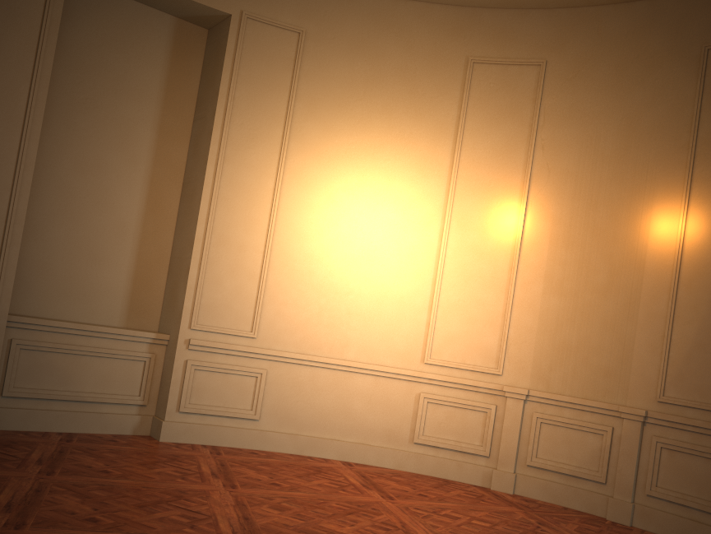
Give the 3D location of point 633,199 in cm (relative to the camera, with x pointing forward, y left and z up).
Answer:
(583, -227, 55)

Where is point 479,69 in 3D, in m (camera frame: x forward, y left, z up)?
(6.68, -1.14, 1.80)

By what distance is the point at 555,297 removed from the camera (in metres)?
6.09

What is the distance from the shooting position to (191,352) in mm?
6353

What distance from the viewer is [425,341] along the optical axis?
6487 mm

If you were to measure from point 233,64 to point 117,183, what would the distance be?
145cm

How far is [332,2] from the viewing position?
22.4ft

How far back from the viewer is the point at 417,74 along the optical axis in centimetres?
678

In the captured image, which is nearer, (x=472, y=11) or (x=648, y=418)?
(x=648, y=418)

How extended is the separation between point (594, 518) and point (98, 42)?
5659mm

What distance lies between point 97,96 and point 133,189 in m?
0.82

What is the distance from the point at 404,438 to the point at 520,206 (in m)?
2.30

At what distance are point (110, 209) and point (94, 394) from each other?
160 cm

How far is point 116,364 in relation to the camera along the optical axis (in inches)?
248

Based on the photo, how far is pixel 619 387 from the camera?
563cm

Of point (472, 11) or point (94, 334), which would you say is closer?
point (94, 334)

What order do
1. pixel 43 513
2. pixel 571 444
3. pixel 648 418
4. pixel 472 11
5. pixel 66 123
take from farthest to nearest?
1. pixel 472 11
2. pixel 66 123
3. pixel 571 444
4. pixel 648 418
5. pixel 43 513

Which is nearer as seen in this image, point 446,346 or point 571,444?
point 571,444

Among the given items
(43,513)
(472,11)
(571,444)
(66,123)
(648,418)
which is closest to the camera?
(43,513)

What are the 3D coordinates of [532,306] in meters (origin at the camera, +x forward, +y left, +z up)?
(6.18, -1.52, -0.34)

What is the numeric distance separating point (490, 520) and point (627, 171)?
9.92 feet

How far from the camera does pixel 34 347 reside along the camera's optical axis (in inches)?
234

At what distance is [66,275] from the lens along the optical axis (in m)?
6.34
